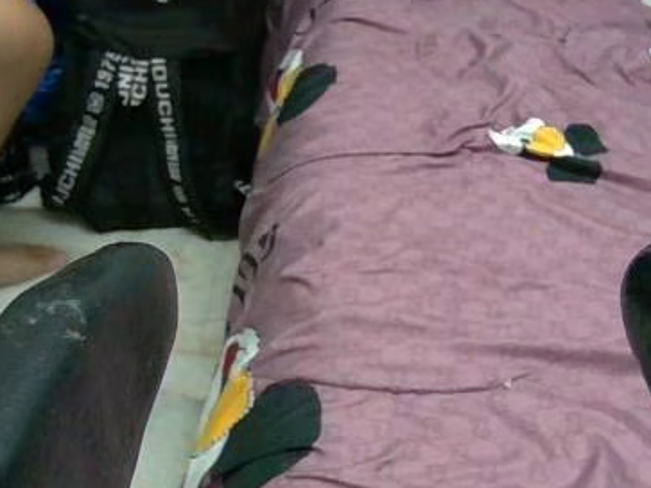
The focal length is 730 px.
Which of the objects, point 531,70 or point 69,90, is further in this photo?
point 69,90

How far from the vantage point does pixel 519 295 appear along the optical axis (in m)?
0.594

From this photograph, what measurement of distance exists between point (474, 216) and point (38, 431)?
633mm

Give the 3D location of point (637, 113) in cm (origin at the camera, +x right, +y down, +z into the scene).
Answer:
(36.4, -15.2, 83.8)

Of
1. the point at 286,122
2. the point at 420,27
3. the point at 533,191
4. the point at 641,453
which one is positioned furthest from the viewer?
the point at 420,27

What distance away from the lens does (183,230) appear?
1234mm

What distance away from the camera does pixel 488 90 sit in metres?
0.845

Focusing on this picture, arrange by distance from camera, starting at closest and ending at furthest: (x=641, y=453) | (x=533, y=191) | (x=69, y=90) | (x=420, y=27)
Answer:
(x=641, y=453) → (x=533, y=191) → (x=420, y=27) → (x=69, y=90)

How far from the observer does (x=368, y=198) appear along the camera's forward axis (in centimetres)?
68.4

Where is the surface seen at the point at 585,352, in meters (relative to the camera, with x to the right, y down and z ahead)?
(0.195, 0.082, 0.544)

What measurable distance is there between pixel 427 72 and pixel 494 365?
44.5 centimetres

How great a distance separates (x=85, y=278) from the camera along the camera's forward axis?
0.269 ft

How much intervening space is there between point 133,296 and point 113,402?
0.013m

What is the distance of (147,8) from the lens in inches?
43.39

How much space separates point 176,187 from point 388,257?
62.9cm

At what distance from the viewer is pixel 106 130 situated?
3.646ft

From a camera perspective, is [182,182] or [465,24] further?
[182,182]

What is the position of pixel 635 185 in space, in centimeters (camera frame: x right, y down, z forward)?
(31.5, -5.9, 73.0)

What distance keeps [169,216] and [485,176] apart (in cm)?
63.8

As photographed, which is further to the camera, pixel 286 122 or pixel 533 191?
pixel 286 122

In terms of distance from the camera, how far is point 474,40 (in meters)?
0.925

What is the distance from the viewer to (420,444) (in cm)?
48.3

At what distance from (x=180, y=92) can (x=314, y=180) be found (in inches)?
18.42
